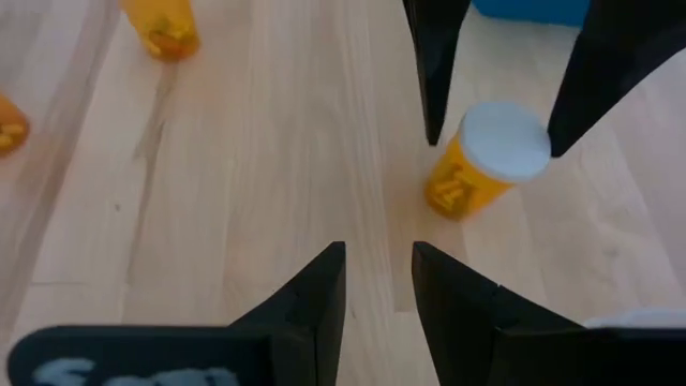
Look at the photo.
> what is distance of the white cap located at (504, 135) to the camera
about 0.166 m
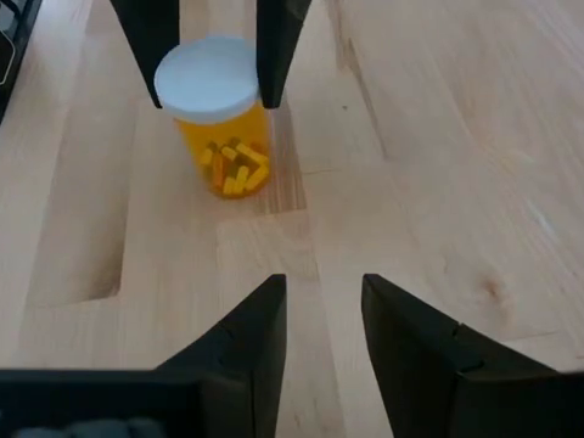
> what is distance of the white cap to the camera
about 0.157 m
